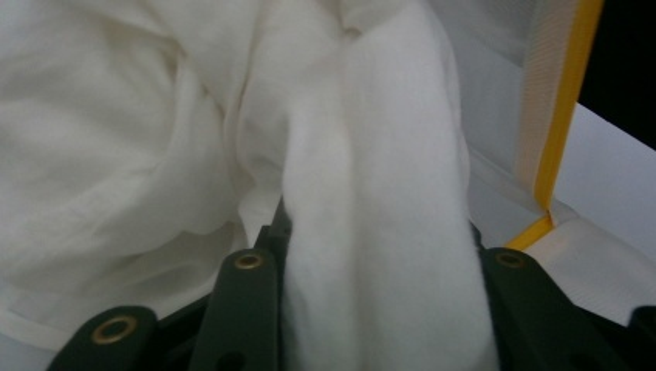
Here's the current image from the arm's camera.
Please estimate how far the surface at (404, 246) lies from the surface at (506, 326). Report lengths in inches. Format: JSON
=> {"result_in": 0.9}
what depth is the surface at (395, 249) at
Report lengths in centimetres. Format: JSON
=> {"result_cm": 6.6}
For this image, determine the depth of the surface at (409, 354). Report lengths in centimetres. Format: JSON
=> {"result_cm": 6.0}
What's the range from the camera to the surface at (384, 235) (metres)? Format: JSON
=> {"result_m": 0.067}
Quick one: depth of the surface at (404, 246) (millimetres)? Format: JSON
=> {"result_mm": 66}
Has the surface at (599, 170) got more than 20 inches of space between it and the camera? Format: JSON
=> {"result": false}
